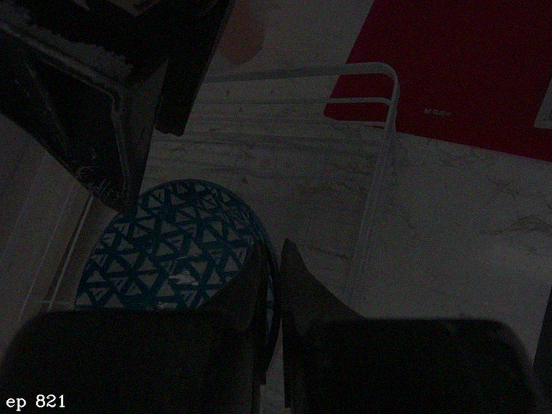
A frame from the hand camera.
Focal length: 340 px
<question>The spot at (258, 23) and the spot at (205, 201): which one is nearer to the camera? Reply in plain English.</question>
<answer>Pretty sure it's the spot at (205, 201).</answer>
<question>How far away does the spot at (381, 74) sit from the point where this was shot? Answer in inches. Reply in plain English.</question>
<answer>Estimated at 14.0 inches.</answer>
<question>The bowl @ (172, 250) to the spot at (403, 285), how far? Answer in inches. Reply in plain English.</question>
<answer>About 7.7 inches, straight-line.</answer>
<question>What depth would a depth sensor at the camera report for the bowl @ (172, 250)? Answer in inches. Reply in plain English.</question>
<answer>I'd say 7.8 inches.</answer>
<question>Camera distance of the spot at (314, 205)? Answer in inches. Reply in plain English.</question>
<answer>Around 13.7 inches.</answer>
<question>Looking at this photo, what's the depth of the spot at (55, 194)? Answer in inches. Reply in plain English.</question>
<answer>Roughly 18.4 inches.</answer>
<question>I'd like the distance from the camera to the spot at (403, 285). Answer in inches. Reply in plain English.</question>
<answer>It's 11.4 inches away.</answer>
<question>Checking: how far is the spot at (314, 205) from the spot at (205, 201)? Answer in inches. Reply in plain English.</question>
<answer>Close to 7.5 inches.</answer>
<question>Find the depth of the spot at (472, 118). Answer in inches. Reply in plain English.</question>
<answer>That's 11.8 inches.</answer>
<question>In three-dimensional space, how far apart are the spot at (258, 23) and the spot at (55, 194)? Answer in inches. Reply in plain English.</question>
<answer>Roughly 14.3 inches.</answer>
